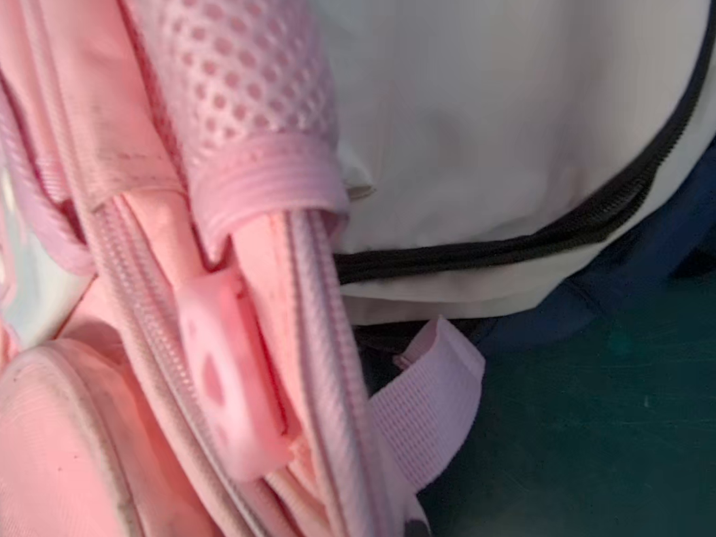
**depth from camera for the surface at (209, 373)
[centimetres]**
7.7 centimetres

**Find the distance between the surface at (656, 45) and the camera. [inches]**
7.0 inches

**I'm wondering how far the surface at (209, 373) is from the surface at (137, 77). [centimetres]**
5.0 centimetres

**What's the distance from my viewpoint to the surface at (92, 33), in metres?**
0.080 metres

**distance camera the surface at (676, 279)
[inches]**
9.9 inches

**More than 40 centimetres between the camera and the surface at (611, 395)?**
No

